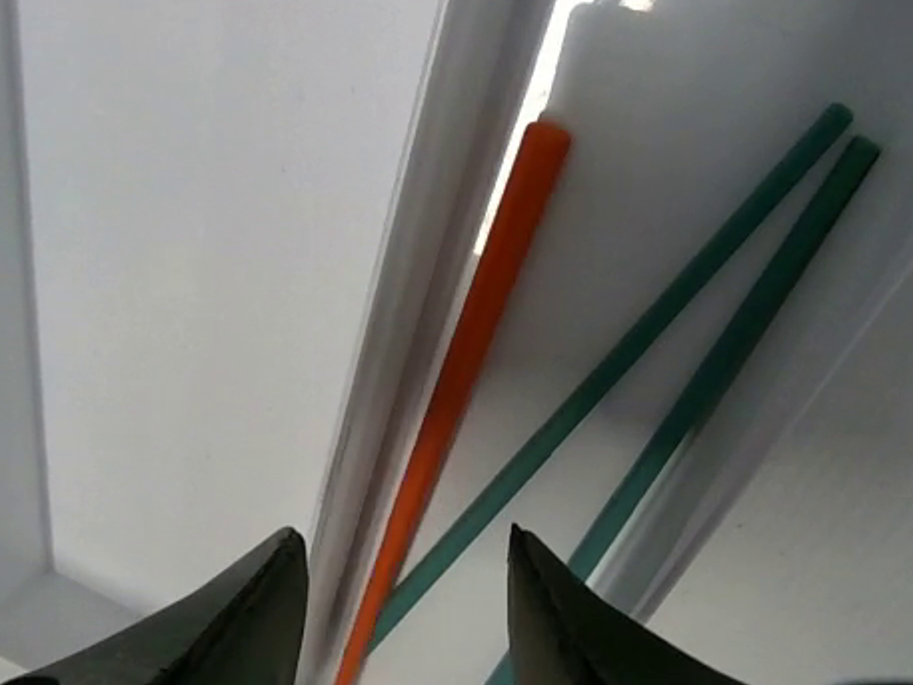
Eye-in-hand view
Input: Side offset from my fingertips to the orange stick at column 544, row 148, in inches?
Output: From here, 1.0 in to the right.
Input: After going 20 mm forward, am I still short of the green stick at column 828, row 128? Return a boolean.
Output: true
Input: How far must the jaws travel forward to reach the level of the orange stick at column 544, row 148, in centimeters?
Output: It's 5.1 cm.
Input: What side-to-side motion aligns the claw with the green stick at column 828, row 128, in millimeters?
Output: About 69 mm to the right.
